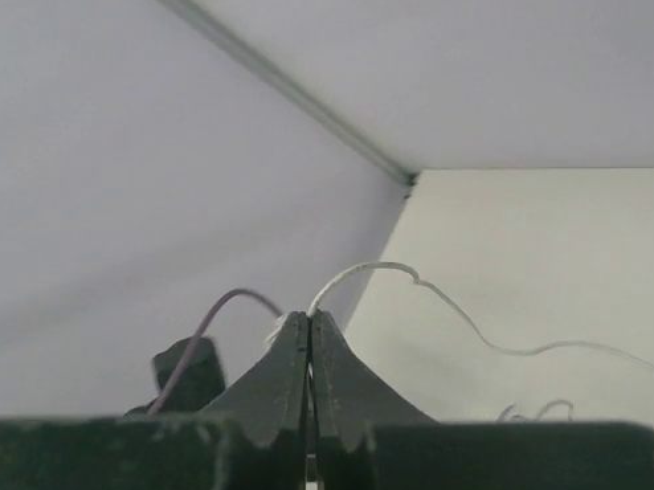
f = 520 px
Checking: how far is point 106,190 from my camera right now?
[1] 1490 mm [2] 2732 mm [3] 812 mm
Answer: 3
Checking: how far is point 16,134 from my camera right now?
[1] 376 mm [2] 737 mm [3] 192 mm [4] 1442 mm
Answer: 2
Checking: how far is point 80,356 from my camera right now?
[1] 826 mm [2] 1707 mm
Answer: 1
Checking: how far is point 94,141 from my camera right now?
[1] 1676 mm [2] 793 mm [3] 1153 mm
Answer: 2
